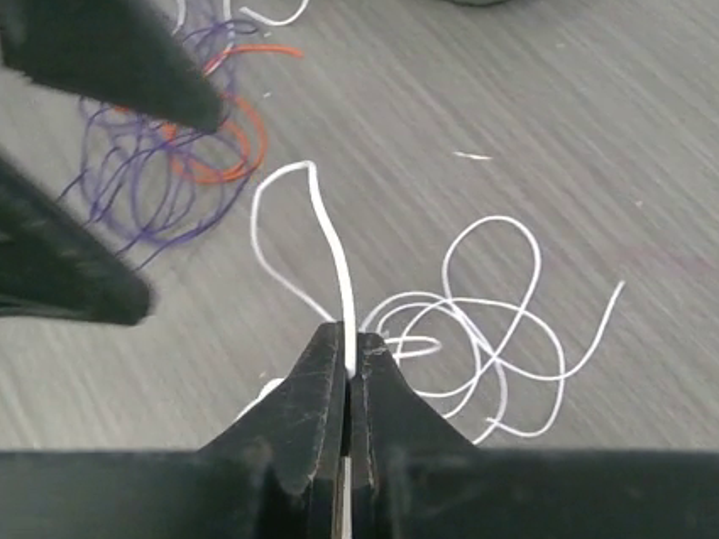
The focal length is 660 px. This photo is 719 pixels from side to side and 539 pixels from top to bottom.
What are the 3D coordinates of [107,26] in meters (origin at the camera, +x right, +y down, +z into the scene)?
(-0.080, -0.077, 0.209)

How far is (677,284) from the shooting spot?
1.327ft

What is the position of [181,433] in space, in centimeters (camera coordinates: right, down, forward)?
(-11.0, 10.2, 41.1)

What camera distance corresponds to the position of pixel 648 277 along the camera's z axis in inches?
16.07

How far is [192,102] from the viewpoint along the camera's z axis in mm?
226

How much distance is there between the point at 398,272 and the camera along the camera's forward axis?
43.0 cm

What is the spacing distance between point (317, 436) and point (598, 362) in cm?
34.5

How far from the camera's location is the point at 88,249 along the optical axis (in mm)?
149

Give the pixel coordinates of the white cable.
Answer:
(330, 245)

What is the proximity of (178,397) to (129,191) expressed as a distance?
15.7cm

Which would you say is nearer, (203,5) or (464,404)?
(464,404)

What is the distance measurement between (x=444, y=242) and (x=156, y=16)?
10.28 inches

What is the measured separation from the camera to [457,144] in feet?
1.50

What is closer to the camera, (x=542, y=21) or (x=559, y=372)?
(x=559, y=372)

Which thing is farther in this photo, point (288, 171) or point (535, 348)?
point (288, 171)

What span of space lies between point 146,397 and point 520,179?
0.28m

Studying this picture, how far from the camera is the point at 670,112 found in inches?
17.51

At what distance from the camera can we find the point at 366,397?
100 millimetres
